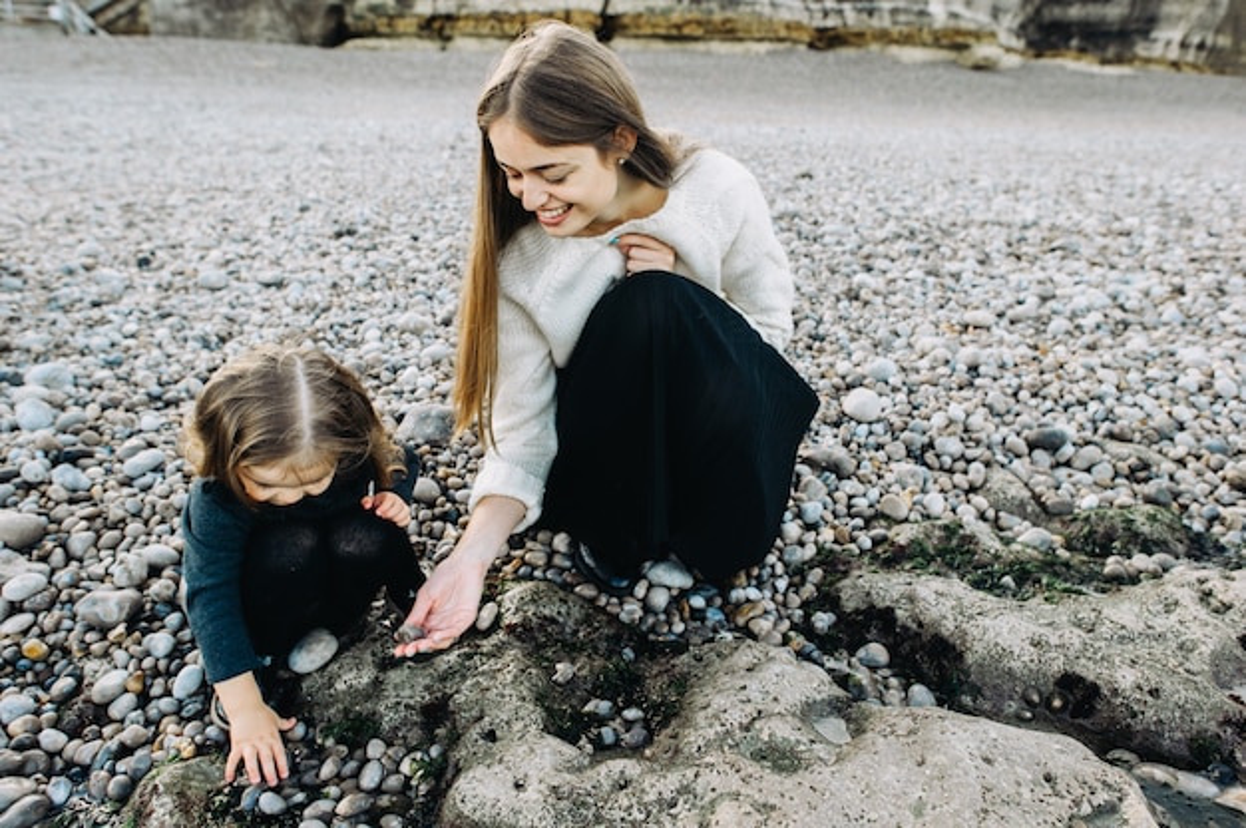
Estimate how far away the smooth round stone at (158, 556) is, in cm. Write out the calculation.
Edge pixels: (142, 556), (180, 556)
Physical size ~ 11.5 cm
Size in the image = 180 - 142 = 38 px
Focal length ~ 840 px
Depth = focal length * physical size / size in the image = 840 * 11.5 / 38 = 254.2 cm
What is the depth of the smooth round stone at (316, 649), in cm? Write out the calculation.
Edge pixels: (291, 671), (334, 635)
Physical size ~ 14.7 cm
Size in the image = sqrt((334 - 291)**2 + (671 - 635)**2) = 56 px
Depth = focal length * physical size / size in the image = 840 * 14.7 / 56 = 220.5 cm
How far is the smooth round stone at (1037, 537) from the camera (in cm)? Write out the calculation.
Edge pixels: (1018, 536), (1053, 547)
Physical size ~ 12.2 cm
Size in the image = sqrt((1053 - 1018)**2 + (547 - 536)**2) = 37 px
Depth = focal length * physical size / size in the image = 840 * 12.2 / 37 = 277.0 cm
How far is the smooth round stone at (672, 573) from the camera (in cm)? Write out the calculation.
Edge pixels: (644, 570), (695, 580)
Physical size ~ 15.8 cm
Size in the image = sqrt((695 - 644)**2 + (580 - 570)**2) = 52 px
Depth = focal length * physical size / size in the image = 840 * 15.8 / 52 = 255.2 cm
